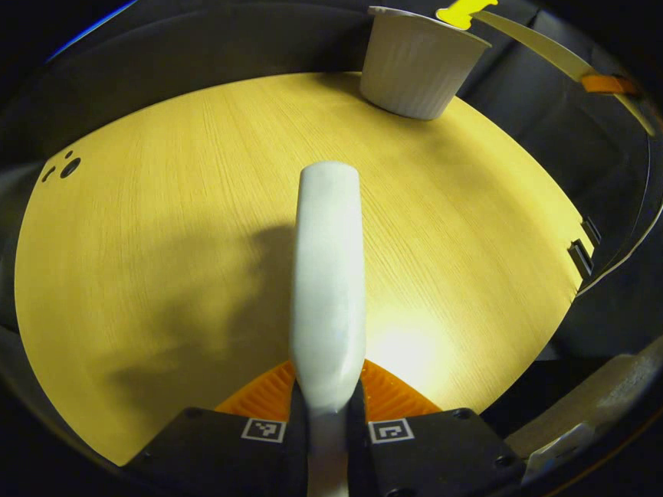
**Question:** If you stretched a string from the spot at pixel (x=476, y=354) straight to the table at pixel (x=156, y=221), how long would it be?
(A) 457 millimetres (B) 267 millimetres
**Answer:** B

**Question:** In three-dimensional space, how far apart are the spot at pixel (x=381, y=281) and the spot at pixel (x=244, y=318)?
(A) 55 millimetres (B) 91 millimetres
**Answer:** B

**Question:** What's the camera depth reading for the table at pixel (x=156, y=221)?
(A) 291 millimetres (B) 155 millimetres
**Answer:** B

